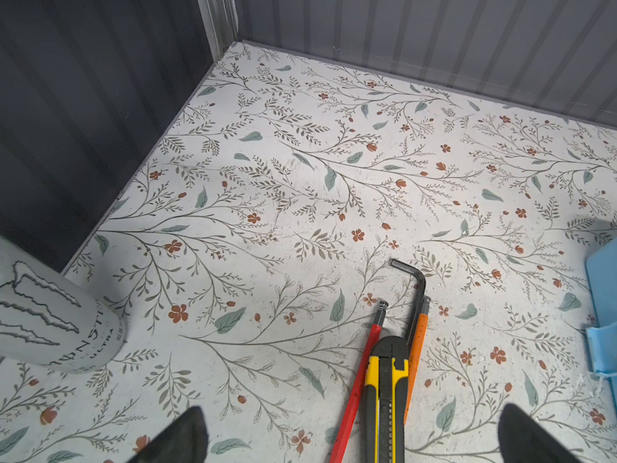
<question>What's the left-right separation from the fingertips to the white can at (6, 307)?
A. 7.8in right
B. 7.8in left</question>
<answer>B. 7.8in left</answer>
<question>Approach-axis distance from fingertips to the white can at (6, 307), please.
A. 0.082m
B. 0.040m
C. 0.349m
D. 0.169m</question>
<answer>A. 0.082m</answer>
